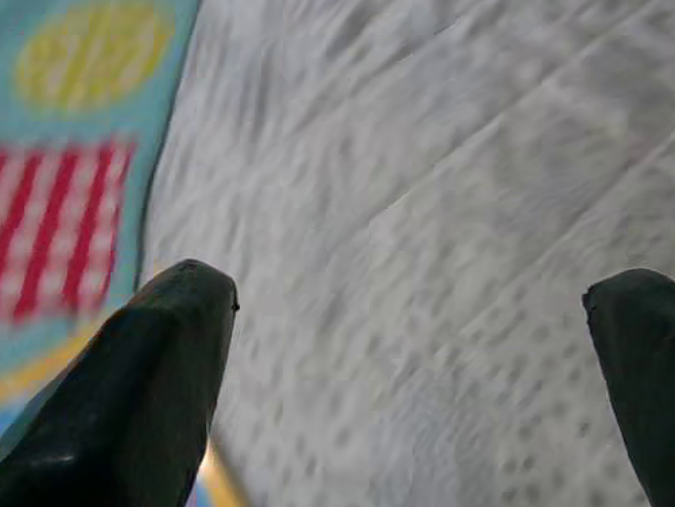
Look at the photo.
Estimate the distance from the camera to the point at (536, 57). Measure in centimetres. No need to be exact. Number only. 44
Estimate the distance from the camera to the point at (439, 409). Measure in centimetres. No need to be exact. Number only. 32
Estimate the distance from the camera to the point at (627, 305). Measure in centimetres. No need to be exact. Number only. 9
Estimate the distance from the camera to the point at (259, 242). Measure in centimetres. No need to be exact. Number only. 39
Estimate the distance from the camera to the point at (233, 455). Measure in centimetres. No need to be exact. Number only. 32
